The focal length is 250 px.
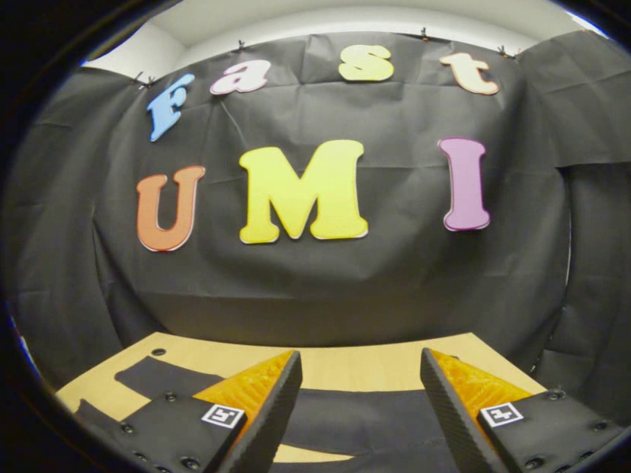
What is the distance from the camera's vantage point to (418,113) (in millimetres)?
684

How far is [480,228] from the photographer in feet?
2.08

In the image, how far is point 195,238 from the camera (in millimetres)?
753

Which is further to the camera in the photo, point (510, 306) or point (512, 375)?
point (510, 306)

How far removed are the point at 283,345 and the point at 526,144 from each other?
1.18 meters

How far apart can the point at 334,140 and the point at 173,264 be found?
0.71 metres

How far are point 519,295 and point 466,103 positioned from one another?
31.61 inches

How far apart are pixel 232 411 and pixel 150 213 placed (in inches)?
37.20

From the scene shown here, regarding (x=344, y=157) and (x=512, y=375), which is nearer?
(x=512, y=375)

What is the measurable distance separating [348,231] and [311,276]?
18.3cm

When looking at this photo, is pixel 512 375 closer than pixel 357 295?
Yes

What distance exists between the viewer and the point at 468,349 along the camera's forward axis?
0.52 m

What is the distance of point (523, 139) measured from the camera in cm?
59.4

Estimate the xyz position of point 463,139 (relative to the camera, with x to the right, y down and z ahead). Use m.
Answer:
(0.466, -0.380, 0.652)

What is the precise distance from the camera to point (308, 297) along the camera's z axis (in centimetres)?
71.9

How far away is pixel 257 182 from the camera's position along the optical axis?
0.74 m

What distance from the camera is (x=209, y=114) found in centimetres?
74.7

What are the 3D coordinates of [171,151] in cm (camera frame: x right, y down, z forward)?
(-55.3, -36.1, 76.5)

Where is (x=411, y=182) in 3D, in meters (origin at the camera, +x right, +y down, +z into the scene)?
(0.276, -0.186, 0.678)

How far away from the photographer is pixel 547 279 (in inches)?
22.40

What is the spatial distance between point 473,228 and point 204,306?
2.996 feet
